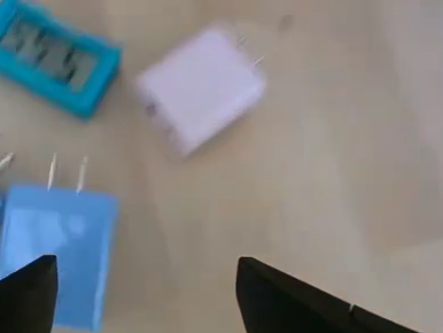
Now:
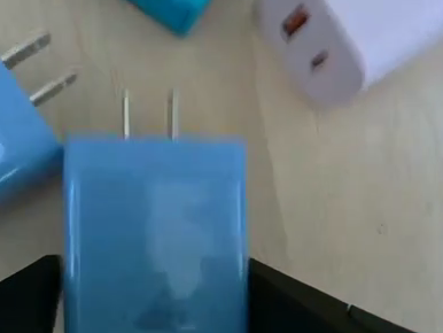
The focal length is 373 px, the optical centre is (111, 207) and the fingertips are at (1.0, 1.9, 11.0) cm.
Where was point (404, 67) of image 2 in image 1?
[228, 128]
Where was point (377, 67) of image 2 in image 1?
[196, 136]
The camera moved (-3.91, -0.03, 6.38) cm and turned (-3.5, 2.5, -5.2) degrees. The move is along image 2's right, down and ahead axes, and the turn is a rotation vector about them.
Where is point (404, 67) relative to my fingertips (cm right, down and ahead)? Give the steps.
Same point in image 1: (228, 128)
Lens distortion: small
Without the rotation = (228, 128) rotated by (3.5, -2.5, 5.2) degrees = (220, 115)
Parallax in x = 220 - 404 = -184 px
Pixels from centre = 220 - 111 = 109 px
Depth = (focal length * move right - pixels from centre * move ahead) / parallax = (373 * (-3.91) - 109 * 6.38) / (-184) = (-1458.43 - 695.42) / (-184) = -2153.85 / (-184) = 11.7 cm
Right of the camera: about 9.3 cm
Down from the camera: about -4.5 cm
Offset = (right, down, depth) - fingertips = (9.3, -4.5, 11.7) - (1.0, 1.9, 11.0) = (8.3, -6.4, 0.7) cm
Between the fingers? no
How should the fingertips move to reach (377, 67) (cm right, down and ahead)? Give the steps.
Same point in image 1: (196, 136)
Lens distortion: small
Without the rotation = (196, 136) rotated by (3.5, -2.5, 5.2) degrees = (187, 120)
Parallax in x = 187 - 377 = -190 px
Pixels from centre = 187 - 111 = 76 px
Depth = (focal length * move right - pixels from centre * move ahead) / parallax = (373 * (-3.91) - 76 * 6.38) / (-190) = (-1458.43 - 484.88) / (-190) = -1943.31 / (-190) = 10.2 cm
Right of the camera = (x - centre x) * depth / focal length = (377 - 111) * 10.2 / 373 = 7.3 cm
Down from the camera = (y - centre y) * depth / focal length = (67 - 207) * 10.2 / 373 = -3.8 cm
Offset = (right, down, depth) - fingertips = (7.3, -3.8, 10.2) - (1.0, 1.9, 11.0) = (6.3, -5.7, -0.8) cm
Between the fingers? no
